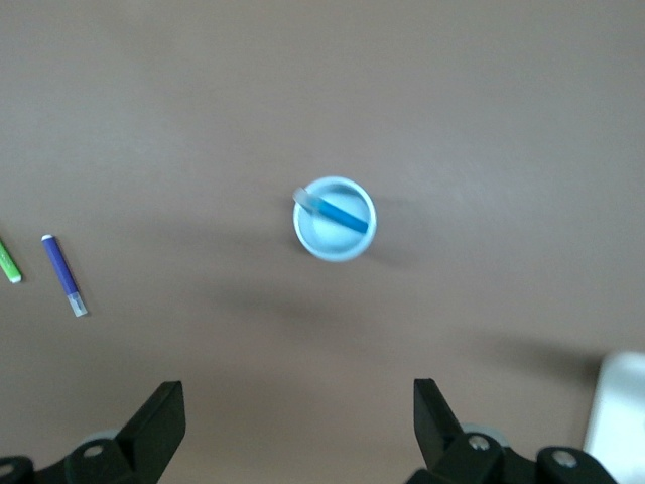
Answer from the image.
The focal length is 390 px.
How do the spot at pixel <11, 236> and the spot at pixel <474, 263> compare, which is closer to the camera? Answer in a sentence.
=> Of the spot at pixel <474, 263> and the spot at pixel <11, 236>, the one nearer the lens is the spot at pixel <474, 263>.
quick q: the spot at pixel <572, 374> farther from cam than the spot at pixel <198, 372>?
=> No.
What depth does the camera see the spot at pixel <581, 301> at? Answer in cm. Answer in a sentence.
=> The distance from the camera to the spot at pixel <581, 301> is 48 centimetres.
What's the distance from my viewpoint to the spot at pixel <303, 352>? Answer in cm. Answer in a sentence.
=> The depth of the spot at pixel <303, 352> is 55 centimetres.
